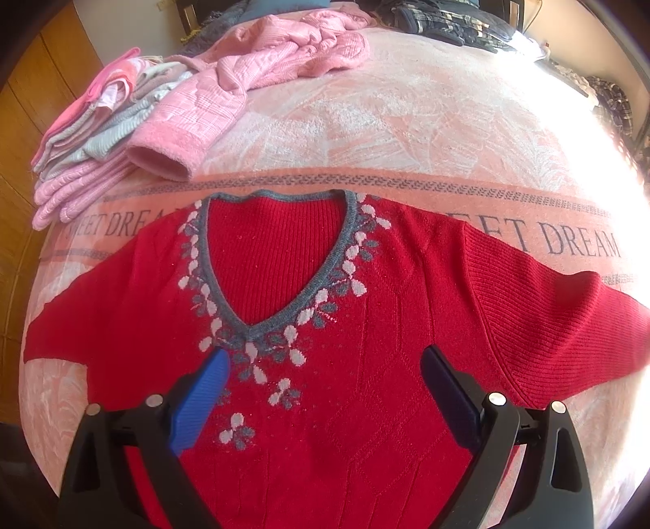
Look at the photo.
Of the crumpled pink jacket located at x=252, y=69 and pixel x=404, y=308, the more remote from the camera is the crumpled pink jacket located at x=252, y=69.
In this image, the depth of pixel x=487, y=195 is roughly 22.1 centimeters.
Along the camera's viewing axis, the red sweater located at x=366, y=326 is 18.0 centimeters out.
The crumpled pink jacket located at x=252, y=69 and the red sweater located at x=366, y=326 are 47.0 centimeters apart.
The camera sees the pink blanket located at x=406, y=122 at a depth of 28.0 centimeters.
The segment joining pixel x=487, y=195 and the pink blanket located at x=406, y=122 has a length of 14.9 centimeters.
